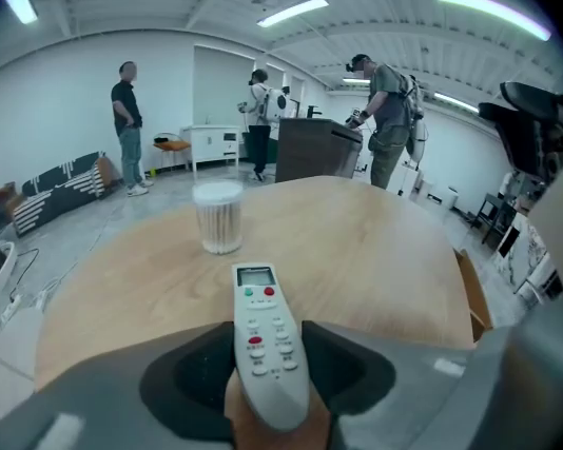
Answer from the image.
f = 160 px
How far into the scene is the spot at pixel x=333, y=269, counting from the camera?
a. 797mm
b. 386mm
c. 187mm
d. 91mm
c
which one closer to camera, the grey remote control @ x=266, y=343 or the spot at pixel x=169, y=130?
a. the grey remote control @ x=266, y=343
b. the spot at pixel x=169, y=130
a
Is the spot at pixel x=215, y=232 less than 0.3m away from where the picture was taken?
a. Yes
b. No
a
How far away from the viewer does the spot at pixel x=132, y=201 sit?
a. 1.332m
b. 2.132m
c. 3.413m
a
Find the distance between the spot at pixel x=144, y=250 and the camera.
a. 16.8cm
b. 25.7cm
a
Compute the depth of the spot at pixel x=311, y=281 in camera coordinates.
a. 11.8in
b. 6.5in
b
